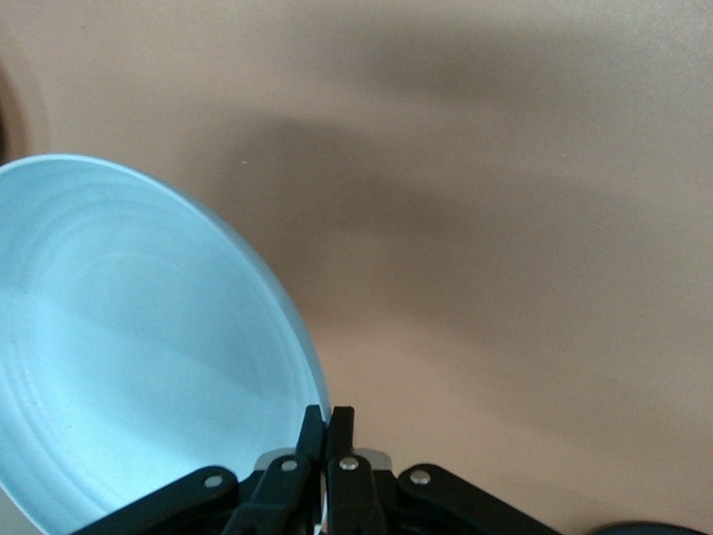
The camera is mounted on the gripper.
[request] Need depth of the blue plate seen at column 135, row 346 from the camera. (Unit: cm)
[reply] The blue plate seen at column 135, row 346 sits about 20.1 centimetres away.
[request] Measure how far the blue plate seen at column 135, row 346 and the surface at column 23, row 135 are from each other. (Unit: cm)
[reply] About 39.3 centimetres, straight-line.
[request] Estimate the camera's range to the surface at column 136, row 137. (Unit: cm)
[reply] Depth: 39.6 centimetres.
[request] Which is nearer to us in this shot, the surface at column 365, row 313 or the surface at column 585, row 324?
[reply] Pretty sure it's the surface at column 585, row 324.
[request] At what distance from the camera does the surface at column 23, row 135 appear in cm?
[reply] Estimated at 44.9 centimetres.
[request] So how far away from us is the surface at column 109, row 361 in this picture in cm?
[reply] It's about 20.7 centimetres away.
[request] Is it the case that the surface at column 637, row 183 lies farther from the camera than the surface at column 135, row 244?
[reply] yes
